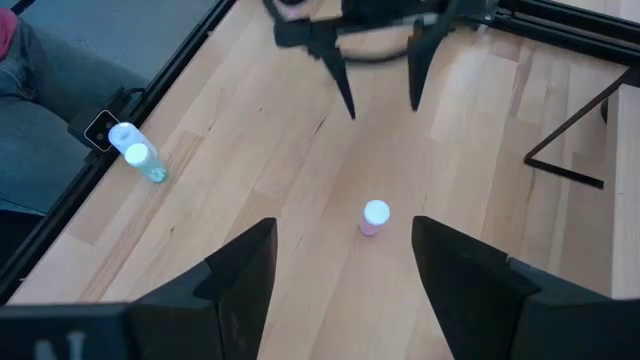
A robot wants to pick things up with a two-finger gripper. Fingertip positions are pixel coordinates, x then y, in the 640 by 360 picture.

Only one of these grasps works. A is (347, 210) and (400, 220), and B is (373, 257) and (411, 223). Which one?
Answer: A

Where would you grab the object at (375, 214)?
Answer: [[354, 210], [391, 230]]

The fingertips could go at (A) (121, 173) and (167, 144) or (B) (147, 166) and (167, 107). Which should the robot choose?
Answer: A

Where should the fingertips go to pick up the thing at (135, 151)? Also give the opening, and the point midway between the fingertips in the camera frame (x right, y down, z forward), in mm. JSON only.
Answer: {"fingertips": [[123, 167], [160, 139]], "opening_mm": 53, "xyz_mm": [-220, -29, 392]}

